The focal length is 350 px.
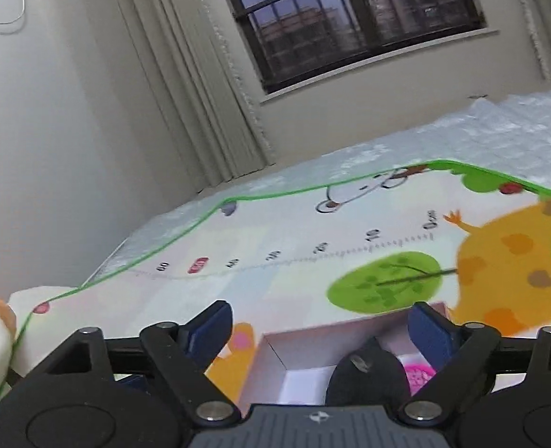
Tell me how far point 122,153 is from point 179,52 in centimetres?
72.5

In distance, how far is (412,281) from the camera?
0.433 metres

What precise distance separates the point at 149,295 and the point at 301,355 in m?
0.472

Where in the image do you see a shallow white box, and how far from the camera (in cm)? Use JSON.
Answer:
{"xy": [301, 346], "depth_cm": 35.5}

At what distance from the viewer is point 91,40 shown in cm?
143.5

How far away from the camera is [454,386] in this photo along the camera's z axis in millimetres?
58

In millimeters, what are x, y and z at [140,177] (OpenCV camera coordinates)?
(-671, -228, 1655)

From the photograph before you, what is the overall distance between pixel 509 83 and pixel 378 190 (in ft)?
5.303

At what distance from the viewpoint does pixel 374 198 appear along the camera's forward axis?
26.91 inches

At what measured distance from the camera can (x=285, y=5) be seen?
5.832 feet

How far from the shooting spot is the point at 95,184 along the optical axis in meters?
1.342

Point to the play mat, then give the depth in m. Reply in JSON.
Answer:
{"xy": [550, 262], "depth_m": 0.328}

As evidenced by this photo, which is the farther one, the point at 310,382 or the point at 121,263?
the point at 121,263

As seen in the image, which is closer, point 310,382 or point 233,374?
point 310,382

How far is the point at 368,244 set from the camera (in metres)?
0.563

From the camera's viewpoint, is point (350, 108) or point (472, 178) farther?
point (350, 108)

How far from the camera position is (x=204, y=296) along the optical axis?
64.1 centimetres

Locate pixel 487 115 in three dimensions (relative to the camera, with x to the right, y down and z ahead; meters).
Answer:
(0.623, -0.328, 0.878)

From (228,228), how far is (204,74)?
1.357 m
